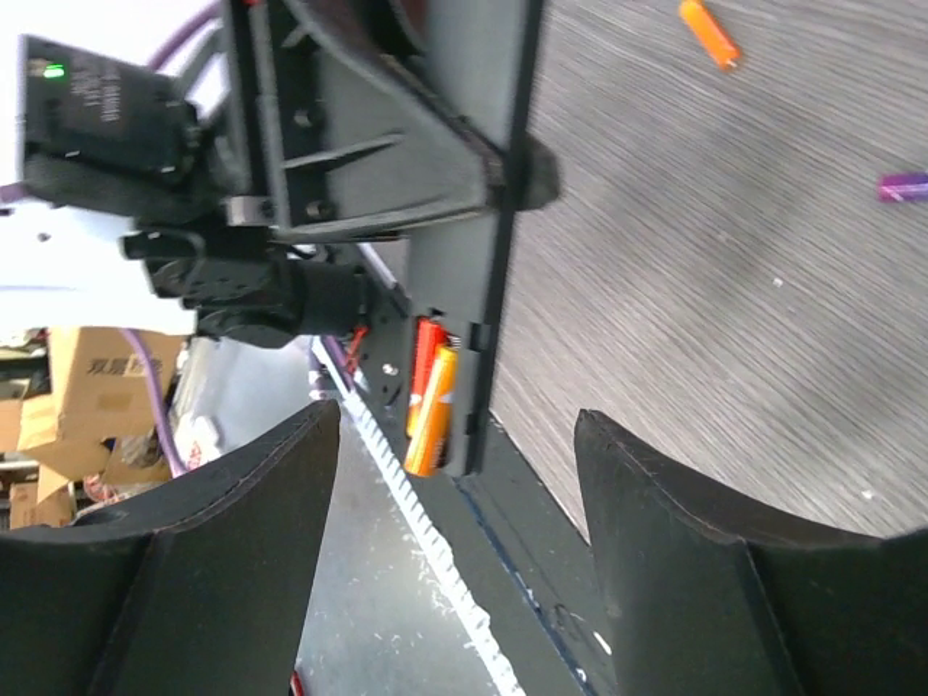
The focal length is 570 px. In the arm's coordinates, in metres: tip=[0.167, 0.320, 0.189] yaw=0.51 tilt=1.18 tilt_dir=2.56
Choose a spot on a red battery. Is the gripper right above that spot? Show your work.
Red battery: at (424, 366)
Where the gripper would land: (736, 409)
Offset right in the image ≈ -0.030 m
Offset up in the image ≈ 0.014 m
Image right, in the arm's axes = (cos(yaw), sin(yaw)) = (cos(0.51), sin(0.51)) = (0.873, 0.488)
Image up, in the arm's axes = (-sin(yaw), cos(yaw)) = (-0.488, 0.873)
Move = offset right × image right + offset up × image up = -0.030 × (0.873, 0.488) + 0.014 × (-0.488, 0.873) = (-0.033, -0.002) m
Target = tip + move = (0.167, 0.320) + (-0.033, -0.002) = (0.134, 0.318) m
Length of the move = √((-0.033)² + (-0.002)²) = 0.033 m
Lined up (within 0.02 m)? 0.033 ≥ 0.02, so no
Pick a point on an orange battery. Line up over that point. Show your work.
Orange battery: at (437, 413)
Where the gripper would land: (736, 409)
Offset right in the image ≈ -0.023 m
Offset up in the image ≈ -0.001 m
Image right, in the arm's axes = (cos(yaw), sin(yaw)) = (cos(0.51), sin(0.51)) = (0.873, 0.488)
Image up, in the arm's axes = (-sin(yaw), cos(yaw)) = (-0.488, 0.873)
Move = offset right × image right + offset up × image up = -0.023 × (0.873, 0.488) + (-0.001) × (-0.488, 0.873) = (-0.020, -0.012) m
Target = tip + move = (0.167, 0.320) + (-0.020, -0.012) = (0.147, 0.308) m
Length of the move = √((-0.020)² + (-0.012)²) = 0.023 m
Already lined up (within 0.02 m)? 0.023 ≥ 0.02, so no
